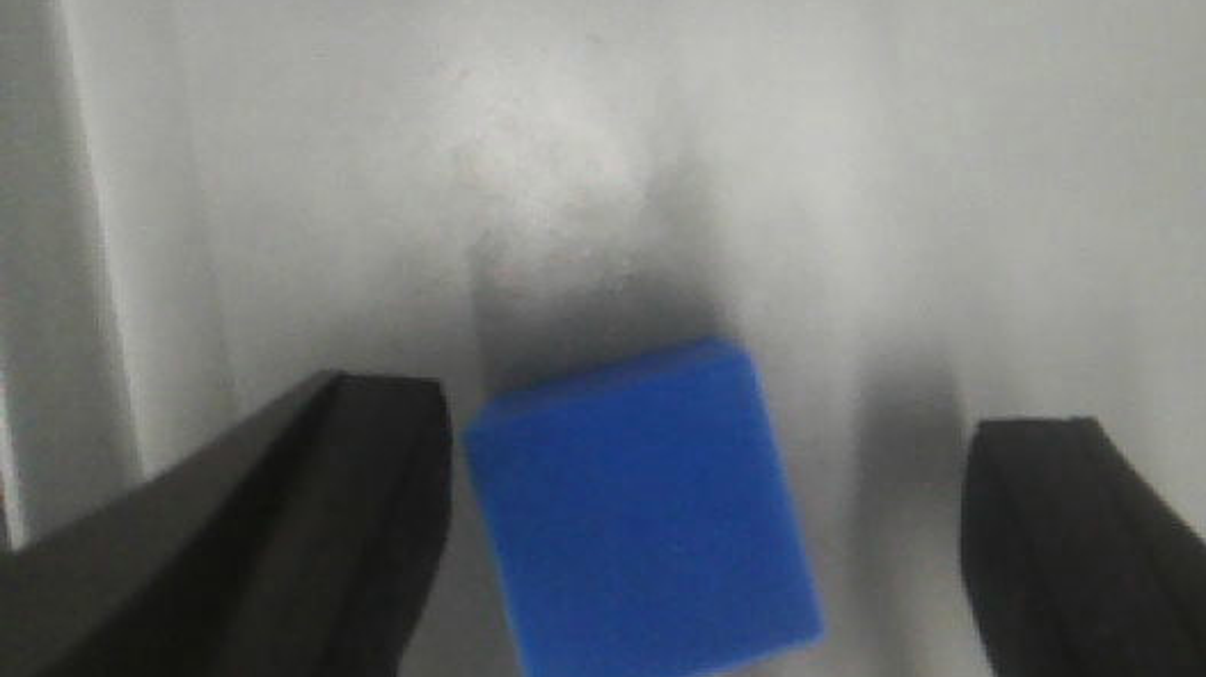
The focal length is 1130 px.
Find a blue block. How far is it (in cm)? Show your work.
Location: (646, 524)
Edges: (498, 569), (785, 491)
Apparent span = √((785 - 498)² + (569 - 491)²) = 297 px
True span ≈ 3.4 cm
Depth = focal length · true span / apparent span = 1130 · 3.4 / 297 = 12.9 cm
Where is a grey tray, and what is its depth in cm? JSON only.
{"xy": [92, 58], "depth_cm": 16.1}
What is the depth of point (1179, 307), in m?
0.178
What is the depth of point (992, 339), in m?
0.169
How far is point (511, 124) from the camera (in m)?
0.159
